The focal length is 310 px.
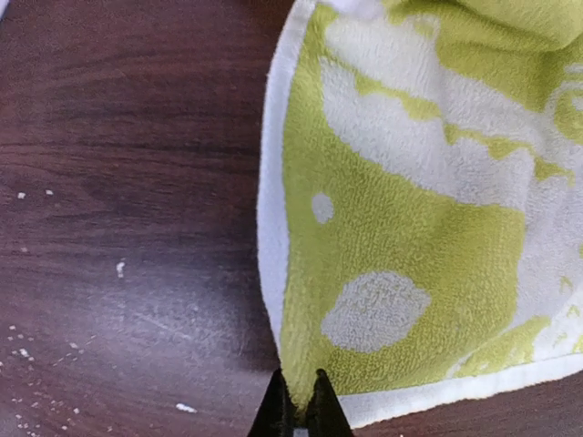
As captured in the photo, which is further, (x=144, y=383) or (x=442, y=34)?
(x=144, y=383)

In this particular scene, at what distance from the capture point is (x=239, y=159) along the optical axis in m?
0.101

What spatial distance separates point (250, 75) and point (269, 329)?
3.57 inches

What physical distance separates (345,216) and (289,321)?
3.9 cm

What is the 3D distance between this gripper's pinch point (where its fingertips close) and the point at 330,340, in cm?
1.8

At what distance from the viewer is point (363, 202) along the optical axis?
100 millimetres

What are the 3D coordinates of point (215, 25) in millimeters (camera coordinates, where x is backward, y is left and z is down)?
(-96, 30, -70)

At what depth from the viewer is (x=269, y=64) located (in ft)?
0.320

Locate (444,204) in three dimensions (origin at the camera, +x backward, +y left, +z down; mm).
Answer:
(-100, -52, -4)

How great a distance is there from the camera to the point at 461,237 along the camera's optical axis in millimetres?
101

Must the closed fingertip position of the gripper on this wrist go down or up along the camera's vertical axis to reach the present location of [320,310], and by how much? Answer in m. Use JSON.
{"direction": "up", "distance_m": 0.022}

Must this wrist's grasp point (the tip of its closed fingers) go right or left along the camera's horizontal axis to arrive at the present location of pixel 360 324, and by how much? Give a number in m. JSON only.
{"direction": "right", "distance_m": 0.021}

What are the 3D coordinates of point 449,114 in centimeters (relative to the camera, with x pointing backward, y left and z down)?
(-9.5, -5.4, -3.6)

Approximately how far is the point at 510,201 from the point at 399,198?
1.86 inches

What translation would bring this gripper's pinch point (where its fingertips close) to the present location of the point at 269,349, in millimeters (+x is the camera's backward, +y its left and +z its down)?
(-17, 12, -5)

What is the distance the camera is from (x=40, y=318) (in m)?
0.111

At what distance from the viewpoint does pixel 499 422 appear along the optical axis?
0.372 feet

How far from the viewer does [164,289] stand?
10.7 cm

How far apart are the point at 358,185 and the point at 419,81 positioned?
43mm

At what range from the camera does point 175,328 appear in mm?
109

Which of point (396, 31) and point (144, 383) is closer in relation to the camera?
point (396, 31)

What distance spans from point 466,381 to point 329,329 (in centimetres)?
7.2

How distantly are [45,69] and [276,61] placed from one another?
11.0cm

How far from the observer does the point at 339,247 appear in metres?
0.101
